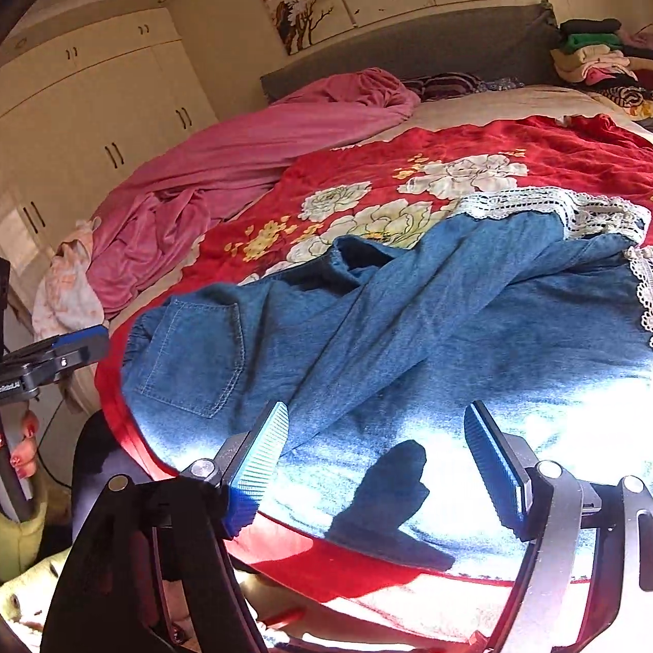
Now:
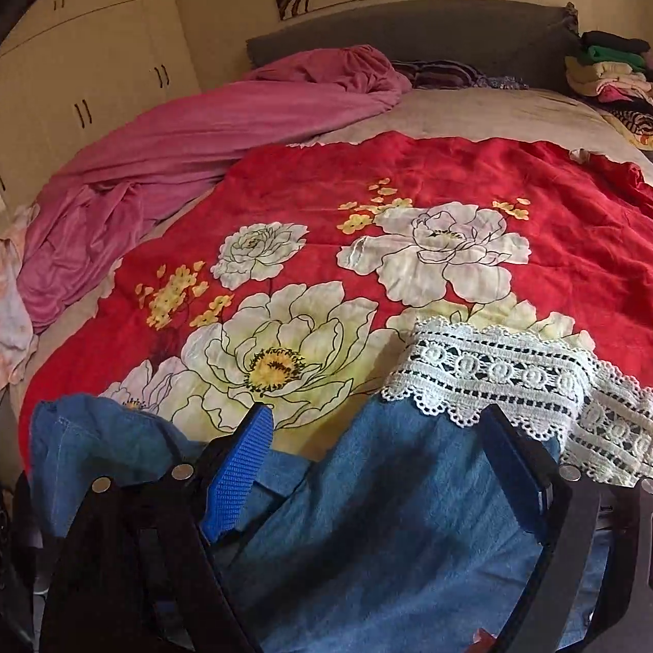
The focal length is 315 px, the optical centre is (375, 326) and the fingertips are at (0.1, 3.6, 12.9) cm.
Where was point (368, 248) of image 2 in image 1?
[418, 182]
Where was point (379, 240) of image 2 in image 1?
[424, 177]
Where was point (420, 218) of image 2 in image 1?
[450, 165]
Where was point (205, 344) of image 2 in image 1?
[308, 246]
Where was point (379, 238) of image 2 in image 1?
[424, 176]
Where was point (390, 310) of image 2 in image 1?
[441, 203]
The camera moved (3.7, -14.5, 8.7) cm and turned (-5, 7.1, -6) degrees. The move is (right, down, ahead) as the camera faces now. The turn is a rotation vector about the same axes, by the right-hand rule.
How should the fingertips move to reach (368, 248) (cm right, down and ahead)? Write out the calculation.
Match in image 1: (418, 182)
Lens distortion: too large to triangulate
Depth ≈ 27.7 cm
Right of the camera ≈ -0.7 cm
Down from the camera ≈ -7.0 cm
Offset = (right, down, depth) - fingertips = (-0.7, -7.0, 27.7) - (0.1, 3.6, 12.9) = (-0.8, -10.6, 14.8) cm
Between the fingers? no
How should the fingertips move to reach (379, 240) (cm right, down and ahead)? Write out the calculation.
Match in image 1: (424, 177)
Lens distortion: too large to triangulate
Depth ≈ 28.3 cm
Right of the camera ≈ 0.3 cm
Down from the camera ≈ -7.9 cm
Offset = (right, down, depth) - fingertips = (0.3, -7.9, 28.3) - (0.1, 3.6, 12.9) = (0.2, -11.5, 15.4) cm
Between the fingers? no
